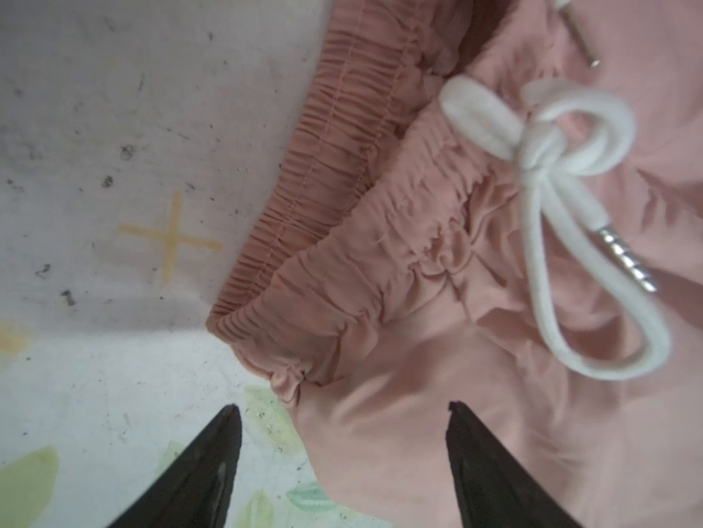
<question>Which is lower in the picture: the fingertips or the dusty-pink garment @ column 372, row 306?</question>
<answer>The fingertips</answer>
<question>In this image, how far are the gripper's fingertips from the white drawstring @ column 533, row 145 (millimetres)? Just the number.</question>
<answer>91</answer>
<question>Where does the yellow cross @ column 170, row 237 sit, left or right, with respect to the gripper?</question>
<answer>left</answer>
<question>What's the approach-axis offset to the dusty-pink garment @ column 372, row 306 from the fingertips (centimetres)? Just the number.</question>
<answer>1.7</answer>
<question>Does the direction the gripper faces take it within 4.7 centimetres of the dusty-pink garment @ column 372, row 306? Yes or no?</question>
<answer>Yes</answer>
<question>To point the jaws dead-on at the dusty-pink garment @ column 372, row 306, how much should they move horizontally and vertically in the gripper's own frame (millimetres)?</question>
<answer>right by 9, then up by 31</answer>
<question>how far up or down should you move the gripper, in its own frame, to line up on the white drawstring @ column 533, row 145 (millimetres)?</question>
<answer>up by 78</answer>
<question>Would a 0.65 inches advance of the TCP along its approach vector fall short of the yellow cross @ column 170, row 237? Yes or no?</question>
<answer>Yes</answer>
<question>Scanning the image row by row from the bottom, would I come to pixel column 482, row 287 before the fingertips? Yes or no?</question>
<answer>No</answer>
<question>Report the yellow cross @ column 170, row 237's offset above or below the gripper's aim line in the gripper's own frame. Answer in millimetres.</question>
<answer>up by 45</answer>
